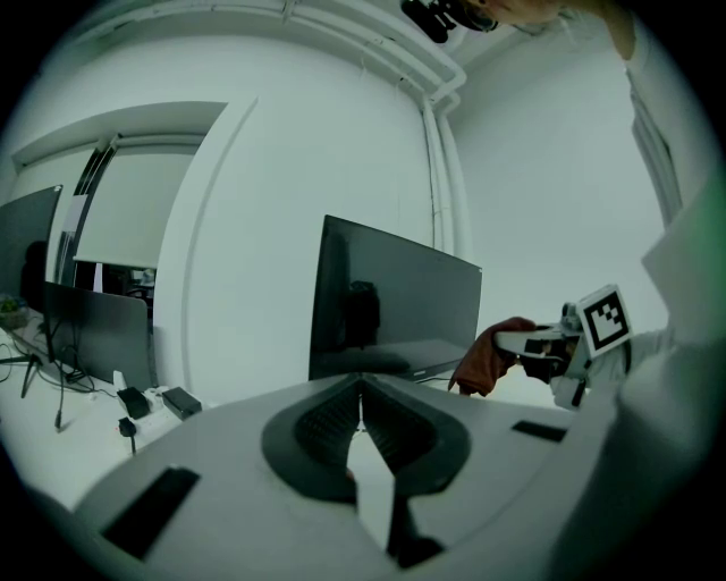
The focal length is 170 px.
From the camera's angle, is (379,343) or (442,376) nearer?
(379,343)

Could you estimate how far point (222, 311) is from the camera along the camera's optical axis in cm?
41.6

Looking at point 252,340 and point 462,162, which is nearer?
point 252,340

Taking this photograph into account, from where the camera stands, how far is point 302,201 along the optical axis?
540 millimetres

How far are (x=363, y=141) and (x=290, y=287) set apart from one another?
0.77 metres

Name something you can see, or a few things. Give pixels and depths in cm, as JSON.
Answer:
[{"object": "monitor", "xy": [390, 301], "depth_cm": 39.5}, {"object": "cloth", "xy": [487, 354], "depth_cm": 21.9}]

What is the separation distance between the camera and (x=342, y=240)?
0.34m

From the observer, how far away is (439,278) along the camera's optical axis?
472mm

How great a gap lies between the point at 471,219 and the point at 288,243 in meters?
1.17

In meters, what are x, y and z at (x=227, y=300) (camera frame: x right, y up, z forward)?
(-0.390, -0.028, 0.424)

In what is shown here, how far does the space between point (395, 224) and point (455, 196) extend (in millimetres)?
583

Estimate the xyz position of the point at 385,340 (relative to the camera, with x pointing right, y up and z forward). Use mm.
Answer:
(56, -119, 392)

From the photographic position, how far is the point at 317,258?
1.841 feet

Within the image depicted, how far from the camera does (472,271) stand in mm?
558

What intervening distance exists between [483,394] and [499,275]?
93.5cm

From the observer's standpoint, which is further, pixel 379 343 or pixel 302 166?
pixel 302 166

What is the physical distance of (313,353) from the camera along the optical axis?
319 millimetres

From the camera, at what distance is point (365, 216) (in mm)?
664
